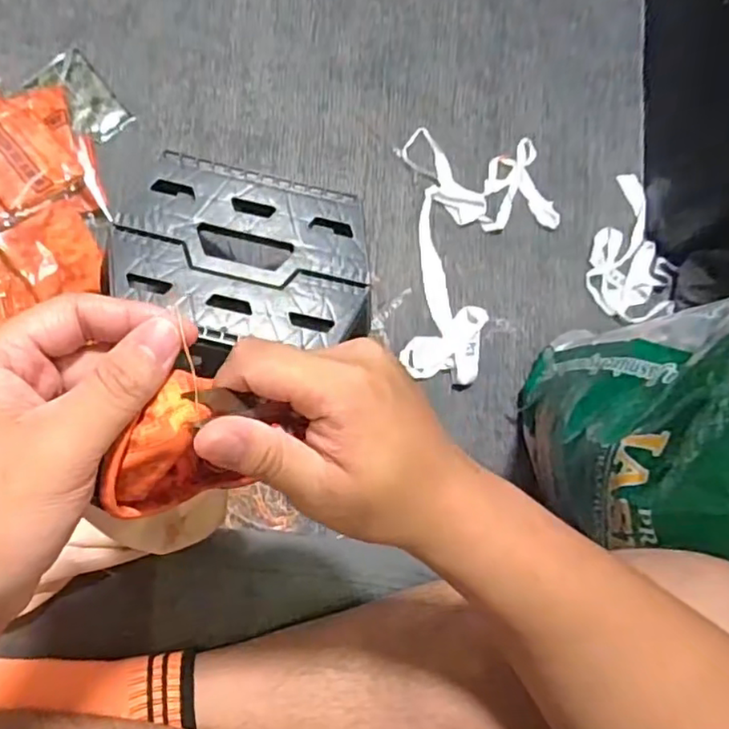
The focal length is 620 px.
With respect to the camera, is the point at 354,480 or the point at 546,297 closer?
the point at 354,480

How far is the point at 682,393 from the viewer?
0.53 meters

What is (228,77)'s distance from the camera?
0.97 meters

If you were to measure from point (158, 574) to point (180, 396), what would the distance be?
0.777 ft

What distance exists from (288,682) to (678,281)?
0.87 meters

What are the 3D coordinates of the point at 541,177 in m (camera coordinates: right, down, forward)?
(0.249, -0.272, 1.046)

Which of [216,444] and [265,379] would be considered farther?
[265,379]

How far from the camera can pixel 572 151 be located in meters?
1.07

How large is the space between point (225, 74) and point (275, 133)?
12.2 centimetres

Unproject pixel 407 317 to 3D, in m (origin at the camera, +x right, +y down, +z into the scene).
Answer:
(0.050, -0.060, 0.929)

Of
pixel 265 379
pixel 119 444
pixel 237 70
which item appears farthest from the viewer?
pixel 237 70

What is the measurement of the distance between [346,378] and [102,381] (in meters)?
0.09

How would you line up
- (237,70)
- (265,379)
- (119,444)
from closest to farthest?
(119,444)
(265,379)
(237,70)

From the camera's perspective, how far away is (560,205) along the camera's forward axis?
104.7 centimetres

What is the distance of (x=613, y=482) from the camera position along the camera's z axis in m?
0.53

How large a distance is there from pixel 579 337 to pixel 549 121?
0.36 metres

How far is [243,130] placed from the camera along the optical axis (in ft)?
3.10

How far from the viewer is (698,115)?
1030mm

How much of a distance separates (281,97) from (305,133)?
6.8 cm

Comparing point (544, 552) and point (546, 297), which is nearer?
point (544, 552)

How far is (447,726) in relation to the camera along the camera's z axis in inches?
13.19

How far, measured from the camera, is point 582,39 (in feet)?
3.69

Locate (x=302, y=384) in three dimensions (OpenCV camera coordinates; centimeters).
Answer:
(-2.6, 0.9, 23.9)
